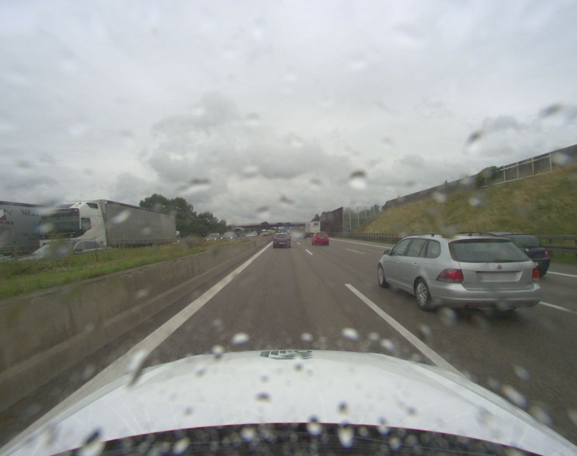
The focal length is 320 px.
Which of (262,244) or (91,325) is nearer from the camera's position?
(91,325)

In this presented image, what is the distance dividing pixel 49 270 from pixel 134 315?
196 centimetres

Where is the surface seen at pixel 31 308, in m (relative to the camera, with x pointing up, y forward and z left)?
(-0.83, 3.26, 2.69)

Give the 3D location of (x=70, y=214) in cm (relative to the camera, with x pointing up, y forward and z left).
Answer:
(76, 1853, 1291)

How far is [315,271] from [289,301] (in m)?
5.14

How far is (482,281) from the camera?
4313mm

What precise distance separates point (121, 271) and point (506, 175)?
137 ft

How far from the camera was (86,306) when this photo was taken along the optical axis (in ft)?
13.5

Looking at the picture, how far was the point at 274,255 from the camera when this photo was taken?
67.5ft

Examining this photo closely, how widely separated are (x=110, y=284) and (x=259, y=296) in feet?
11.4

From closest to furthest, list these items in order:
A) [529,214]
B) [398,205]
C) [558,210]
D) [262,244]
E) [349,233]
[558,210], [529,214], [262,244], [349,233], [398,205]

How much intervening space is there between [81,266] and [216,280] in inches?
183

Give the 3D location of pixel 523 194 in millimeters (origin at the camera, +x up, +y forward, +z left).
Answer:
(2863, 28107, -20329)

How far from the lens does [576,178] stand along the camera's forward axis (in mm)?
24544

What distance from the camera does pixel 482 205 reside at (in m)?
33.3

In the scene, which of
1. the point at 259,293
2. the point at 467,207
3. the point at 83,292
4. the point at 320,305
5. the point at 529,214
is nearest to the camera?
the point at 83,292

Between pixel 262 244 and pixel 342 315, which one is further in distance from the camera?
pixel 262 244

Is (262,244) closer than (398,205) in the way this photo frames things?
Yes

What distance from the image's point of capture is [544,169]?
95.0ft

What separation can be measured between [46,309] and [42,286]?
0.52 meters

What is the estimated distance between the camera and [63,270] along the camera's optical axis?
5.47 meters

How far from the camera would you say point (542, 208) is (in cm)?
2401

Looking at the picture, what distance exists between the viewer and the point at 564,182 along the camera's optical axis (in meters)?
25.5
